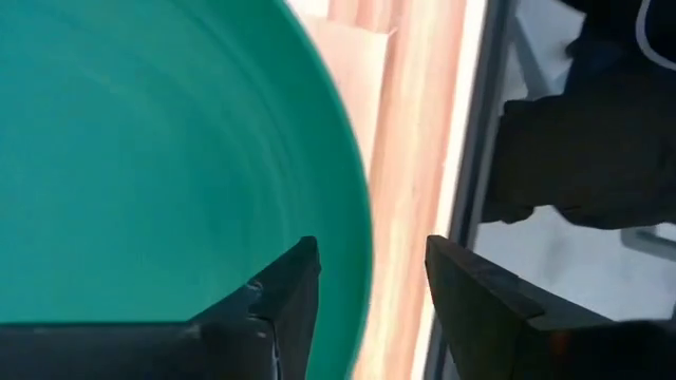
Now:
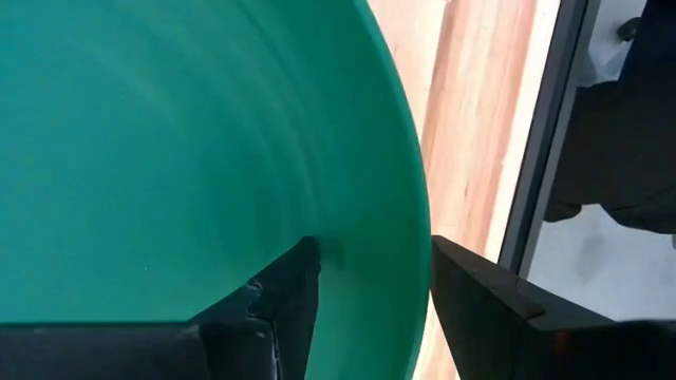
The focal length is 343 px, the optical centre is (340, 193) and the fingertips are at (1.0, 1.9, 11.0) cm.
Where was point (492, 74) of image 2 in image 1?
[429, 91]
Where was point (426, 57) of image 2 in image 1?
[374, 79]
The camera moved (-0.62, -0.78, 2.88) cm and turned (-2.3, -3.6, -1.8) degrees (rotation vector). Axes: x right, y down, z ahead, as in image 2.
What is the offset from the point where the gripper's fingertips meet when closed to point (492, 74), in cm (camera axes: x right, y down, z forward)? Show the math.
In image 1: (429, 91)
Lens distortion: small
With the camera's turn undone = (429, 91) rotated by (2.3, 3.6, 1.8) degrees = (457, 77)
Shift in x = 457 - 492 = -35 px
Pixels from centre = 457 - 340 = 117 px
Depth = (focal length · move right - pixels from centre · move ahead) / shift = (343 · (-0.62) - 117 · 2.88) / (-35) = (-212.66 - 336.96) / (-35) = -549.62 / (-35) = 15.7 cm
Right of the camera = (x - centre x) · depth / focal length = (492 - 340) · 15.7 / 343 = 7.0 cm
Down from the camera = (y - centre y) · depth / focal length = (74 - 193) · 15.7 / 343 = -5.4 cm
Offset = (right, down, depth) - fingertips = (7.0, -5.4, 15.7) - (1.0, 1.9, 11.0) = (6.0, -7.3, 4.7) cm
Between the fingers? no
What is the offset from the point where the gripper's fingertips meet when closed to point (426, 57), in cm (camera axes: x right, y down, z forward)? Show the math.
In image 1: (374, 79)
Lens distortion: small
With the camera's turn undone = (374, 79) rotated by (2.3, 3.6, 1.8) degrees = (400, 64)
Shift in x = 400 - 426 = -26 px
Pixels from centre = 400 - 340 = 60 px
Depth = (focal length · move right - pixels from centre · move ahead) / shift = (343 · (-0.62) - 60 · 2.88) / (-26) = (-212.66 - 172.8) / (-26) = -385.46 / (-26) = 14.8 cm
Right of the camera = (x - centre x) · depth / focal length = (426 - 340) · 14.8 / 343 = 3.7 cm
Down from the camera = (y - centre y) · depth / focal length = (57 - 193) · 14.8 / 343 = -5.9 cm
Offset = (right, down, depth) - fingertips = (3.7, -5.9, 14.8) - (1.0, 1.9, 11.0) = (2.7, -7.8, 3.8) cm
Between the fingers? no
